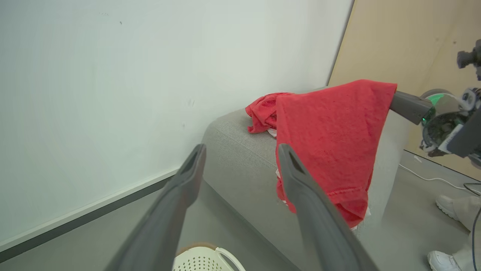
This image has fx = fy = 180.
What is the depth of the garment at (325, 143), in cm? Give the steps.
Actual size ≈ 13.4 cm
Opposite edges: (277, 132), (375, 156)
Size in the image = √((375 - 277)² + (156 - 132)²) = 101 px
Distance from the camera = focal length × actual size / size in the image = 180 × 13.4 / 101 = 23.9 cm
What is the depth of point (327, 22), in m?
1.124
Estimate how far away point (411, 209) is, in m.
0.820
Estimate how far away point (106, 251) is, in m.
0.511
